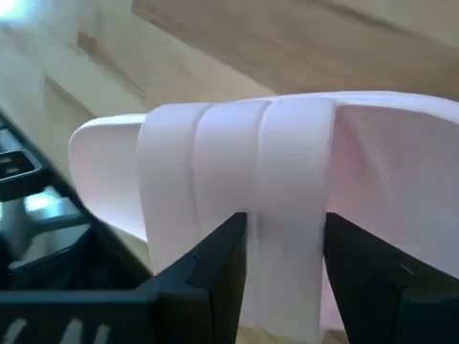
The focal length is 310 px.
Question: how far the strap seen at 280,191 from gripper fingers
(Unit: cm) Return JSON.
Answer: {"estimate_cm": 1.4}

